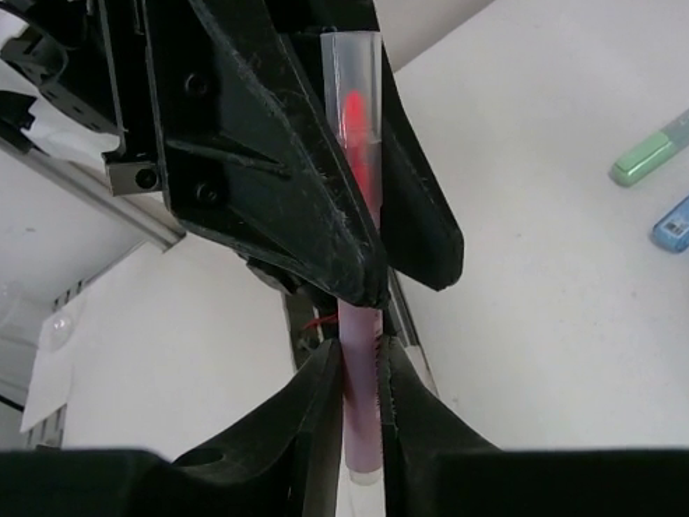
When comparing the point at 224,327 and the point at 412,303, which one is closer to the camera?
the point at 412,303

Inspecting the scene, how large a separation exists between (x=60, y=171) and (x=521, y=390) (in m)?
0.591

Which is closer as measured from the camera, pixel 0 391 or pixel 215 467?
pixel 215 467

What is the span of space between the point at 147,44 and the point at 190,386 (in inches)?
20.85

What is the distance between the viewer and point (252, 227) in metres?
0.154

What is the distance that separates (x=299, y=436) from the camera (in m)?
0.082

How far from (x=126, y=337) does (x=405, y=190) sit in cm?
71.6

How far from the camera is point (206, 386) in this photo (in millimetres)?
609

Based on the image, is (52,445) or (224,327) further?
(52,445)

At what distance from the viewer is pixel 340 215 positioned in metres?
0.116

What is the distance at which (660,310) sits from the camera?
0.362 metres

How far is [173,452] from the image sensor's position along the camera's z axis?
0.586m

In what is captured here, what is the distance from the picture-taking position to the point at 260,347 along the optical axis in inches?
23.19

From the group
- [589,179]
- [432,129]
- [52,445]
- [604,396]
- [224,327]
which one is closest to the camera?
[604,396]

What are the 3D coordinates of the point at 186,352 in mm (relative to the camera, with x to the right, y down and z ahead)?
(-186, 112, 663)

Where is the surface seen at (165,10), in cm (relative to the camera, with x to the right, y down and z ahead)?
(-4.5, -6.3, 14.4)

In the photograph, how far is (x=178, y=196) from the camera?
0.161 metres

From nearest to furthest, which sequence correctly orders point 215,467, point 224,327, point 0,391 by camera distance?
point 215,467 < point 224,327 < point 0,391

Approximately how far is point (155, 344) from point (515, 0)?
1.970ft

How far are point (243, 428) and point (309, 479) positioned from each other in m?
0.013

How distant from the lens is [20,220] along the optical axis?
79.8 centimetres

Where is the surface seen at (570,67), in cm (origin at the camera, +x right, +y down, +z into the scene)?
(22.0, -18.6, 52.7)

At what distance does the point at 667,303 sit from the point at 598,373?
2.63 inches
